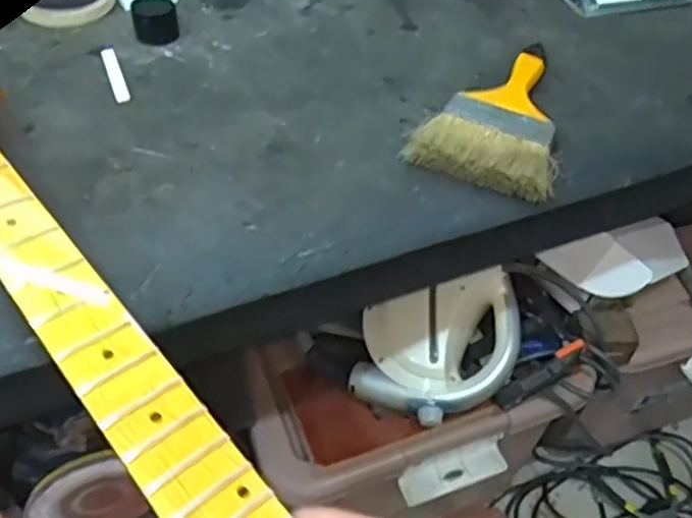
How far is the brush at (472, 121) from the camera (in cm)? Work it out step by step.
Edges: (399, 155), (552, 156)
Real size across the view ≈ 13.8 cm
Size in the image = √((552 − 399)² + (156 − 155)²) = 153 px
Focal length ≈ 680 px
Depth = focal length × real size / size in the image = 680 × 13.8 / 153 = 61.3 cm
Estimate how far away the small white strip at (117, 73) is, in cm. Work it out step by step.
Edges: (105, 48), (125, 102)
Real size across the view ≈ 5.2 cm
Size in the image = √((125 − 105)² + (102 − 48)²) = 58 px
Depth = focal length × real size / size in the image = 680 × 5.2 / 58 = 61.0 cm
